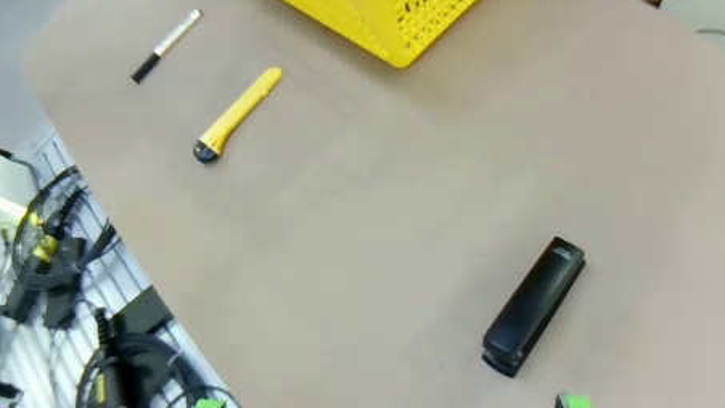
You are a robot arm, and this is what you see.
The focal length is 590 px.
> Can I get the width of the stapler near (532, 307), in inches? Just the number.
1.3
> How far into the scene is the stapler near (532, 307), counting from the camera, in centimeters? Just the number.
43.8
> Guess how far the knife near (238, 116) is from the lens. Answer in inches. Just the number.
26.9
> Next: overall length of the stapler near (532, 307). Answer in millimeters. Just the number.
117
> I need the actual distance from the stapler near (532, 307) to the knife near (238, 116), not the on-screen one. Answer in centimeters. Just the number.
42.5
